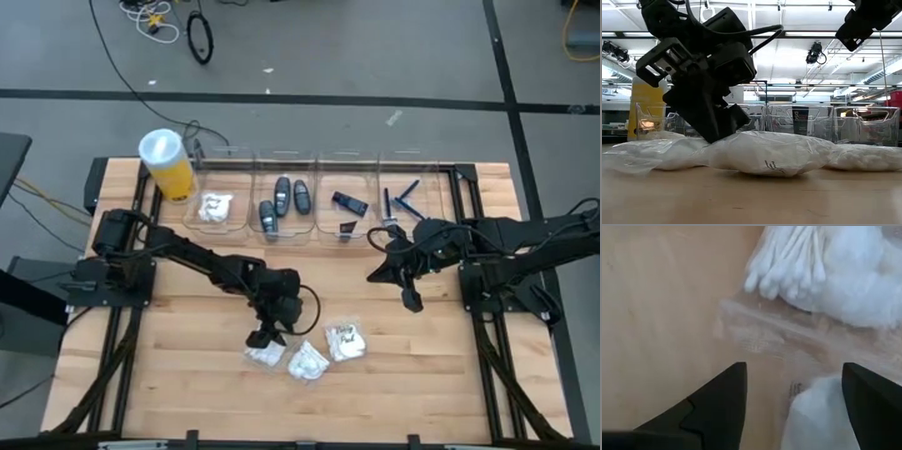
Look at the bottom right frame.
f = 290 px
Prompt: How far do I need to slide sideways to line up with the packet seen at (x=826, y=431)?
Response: To line the gripper up with the packet seen at (x=826, y=431), it needs to move 1.0 cm to the right.

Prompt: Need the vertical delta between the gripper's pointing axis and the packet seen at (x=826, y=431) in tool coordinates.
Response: The up/down offset of the packet seen at (x=826, y=431) from the tool axis, in the gripper's frame, is 1.6 cm down.

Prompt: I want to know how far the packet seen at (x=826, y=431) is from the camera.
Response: The distance between the lens and the packet seen at (x=826, y=431) is 10.4 cm.

